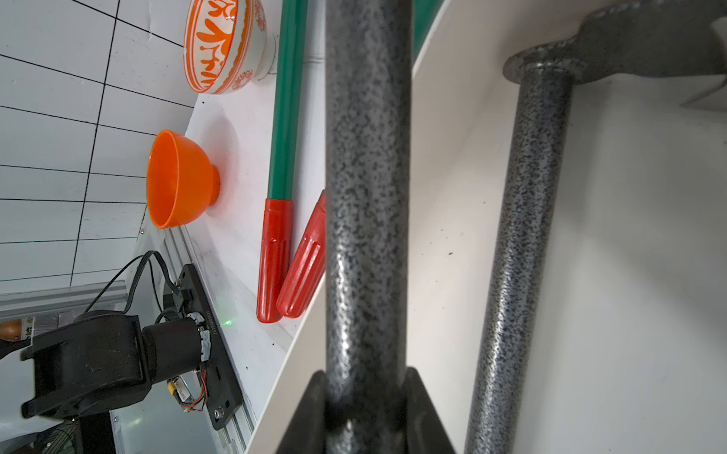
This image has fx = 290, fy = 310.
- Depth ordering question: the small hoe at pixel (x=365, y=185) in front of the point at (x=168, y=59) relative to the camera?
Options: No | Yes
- Yes
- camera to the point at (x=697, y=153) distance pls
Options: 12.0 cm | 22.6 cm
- 12.0 cm
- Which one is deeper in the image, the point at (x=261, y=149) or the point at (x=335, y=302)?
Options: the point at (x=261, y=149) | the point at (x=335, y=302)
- the point at (x=261, y=149)
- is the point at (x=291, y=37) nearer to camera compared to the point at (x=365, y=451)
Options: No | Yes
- No
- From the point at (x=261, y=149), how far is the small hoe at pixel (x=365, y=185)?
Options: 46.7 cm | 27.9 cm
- 27.9 cm
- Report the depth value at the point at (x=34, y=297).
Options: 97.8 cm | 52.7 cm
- 52.7 cm
